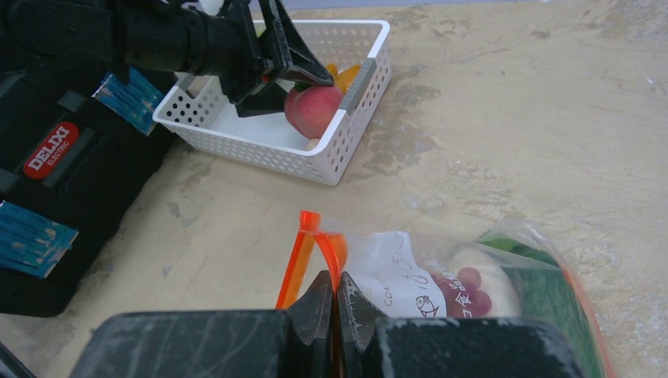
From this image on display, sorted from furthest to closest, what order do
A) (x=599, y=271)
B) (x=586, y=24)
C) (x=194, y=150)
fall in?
(x=194, y=150) > (x=586, y=24) > (x=599, y=271)

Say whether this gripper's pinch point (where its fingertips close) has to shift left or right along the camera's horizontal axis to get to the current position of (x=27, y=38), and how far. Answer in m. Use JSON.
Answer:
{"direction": "left", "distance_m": 0.201}

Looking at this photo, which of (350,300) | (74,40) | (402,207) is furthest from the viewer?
(402,207)

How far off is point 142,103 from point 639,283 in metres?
0.600

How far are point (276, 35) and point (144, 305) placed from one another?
1.195 ft

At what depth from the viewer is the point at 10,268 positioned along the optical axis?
392 mm

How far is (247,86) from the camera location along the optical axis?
35.3 cm

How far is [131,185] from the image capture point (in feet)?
1.703

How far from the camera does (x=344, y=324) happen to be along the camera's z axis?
85 mm

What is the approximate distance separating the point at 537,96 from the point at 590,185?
0.126 meters

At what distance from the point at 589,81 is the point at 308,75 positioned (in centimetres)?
31.9

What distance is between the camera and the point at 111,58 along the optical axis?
258 millimetres

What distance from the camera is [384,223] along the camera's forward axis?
1.247 feet

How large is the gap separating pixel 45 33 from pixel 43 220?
0.914 feet

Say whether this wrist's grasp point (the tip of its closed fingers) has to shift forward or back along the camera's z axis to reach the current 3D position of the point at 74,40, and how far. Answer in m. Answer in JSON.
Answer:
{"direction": "forward", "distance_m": 0.091}

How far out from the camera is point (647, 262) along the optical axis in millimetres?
285

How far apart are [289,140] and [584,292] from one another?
38.0 cm

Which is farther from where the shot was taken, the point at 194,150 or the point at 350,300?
the point at 194,150

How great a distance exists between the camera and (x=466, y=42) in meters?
0.475

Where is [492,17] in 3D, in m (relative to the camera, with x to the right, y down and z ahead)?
(0.218, -0.250, 0.482)

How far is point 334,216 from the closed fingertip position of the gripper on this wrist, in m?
0.260

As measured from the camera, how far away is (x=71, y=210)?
0.435 m

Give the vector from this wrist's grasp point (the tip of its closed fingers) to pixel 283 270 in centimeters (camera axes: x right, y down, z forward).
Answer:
(-6.3, 5.3, 24.7)

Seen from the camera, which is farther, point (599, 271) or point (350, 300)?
point (599, 271)

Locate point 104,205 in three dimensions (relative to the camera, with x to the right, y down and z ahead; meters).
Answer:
(-0.335, 0.017, 0.481)

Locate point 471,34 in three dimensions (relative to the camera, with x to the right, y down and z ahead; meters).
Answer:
(0.186, -0.225, 0.479)

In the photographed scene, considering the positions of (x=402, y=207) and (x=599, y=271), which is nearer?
(x=599, y=271)
